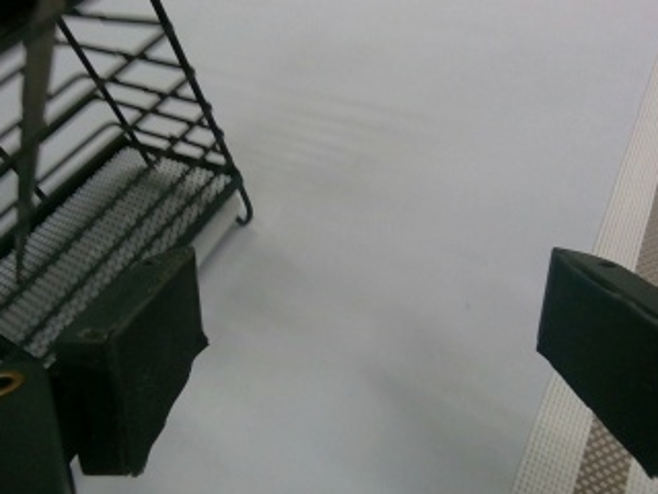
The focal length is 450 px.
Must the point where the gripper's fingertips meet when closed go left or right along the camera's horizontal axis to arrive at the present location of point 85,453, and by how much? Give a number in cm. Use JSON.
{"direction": "left", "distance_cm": 4.6}

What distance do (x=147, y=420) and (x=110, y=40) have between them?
0.387m

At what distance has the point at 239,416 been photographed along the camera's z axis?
0.156m

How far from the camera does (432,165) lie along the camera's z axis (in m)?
0.213

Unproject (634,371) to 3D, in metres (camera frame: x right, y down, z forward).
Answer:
(0.048, 0.020, 0.070)

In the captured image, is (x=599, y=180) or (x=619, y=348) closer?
(x=619, y=348)

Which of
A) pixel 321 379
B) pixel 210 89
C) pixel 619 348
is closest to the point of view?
pixel 619 348

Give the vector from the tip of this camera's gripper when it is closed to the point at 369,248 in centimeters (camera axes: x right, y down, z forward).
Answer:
(0.8, -0.6, 7.8)

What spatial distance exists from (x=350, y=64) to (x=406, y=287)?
168 millimetres

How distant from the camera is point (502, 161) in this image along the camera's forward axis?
0.677 ft

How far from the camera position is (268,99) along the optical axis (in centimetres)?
27.3

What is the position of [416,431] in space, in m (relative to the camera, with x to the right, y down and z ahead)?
(0.028, 0.059, 0.143)

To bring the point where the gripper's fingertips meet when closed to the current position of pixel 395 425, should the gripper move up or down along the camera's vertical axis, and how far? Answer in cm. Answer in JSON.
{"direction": "down", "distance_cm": 5.1}

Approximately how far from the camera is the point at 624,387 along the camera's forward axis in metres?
0.073

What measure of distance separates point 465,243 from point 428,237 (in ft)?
0.050

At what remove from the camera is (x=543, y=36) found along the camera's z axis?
26.1 cm

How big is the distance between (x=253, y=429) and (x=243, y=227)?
9.4cm

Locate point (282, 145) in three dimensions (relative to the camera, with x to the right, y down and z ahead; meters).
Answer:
(-0.025, -0.055, 0.244)

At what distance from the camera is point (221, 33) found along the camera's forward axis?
33.9 centimetres

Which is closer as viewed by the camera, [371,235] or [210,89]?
[371,235]

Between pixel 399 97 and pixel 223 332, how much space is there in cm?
16.0

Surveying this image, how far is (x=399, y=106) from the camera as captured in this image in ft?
0.805

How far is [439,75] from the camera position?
0.256m

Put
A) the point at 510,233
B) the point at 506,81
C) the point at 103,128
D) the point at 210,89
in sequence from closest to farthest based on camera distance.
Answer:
the point at 510,233 < the point at 506,81 < the point at 103,128 < the point at 210,89

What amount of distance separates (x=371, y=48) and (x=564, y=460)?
250mm

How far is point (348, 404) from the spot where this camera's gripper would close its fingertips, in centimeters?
6.1

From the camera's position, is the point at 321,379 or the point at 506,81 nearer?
the point at 321,379
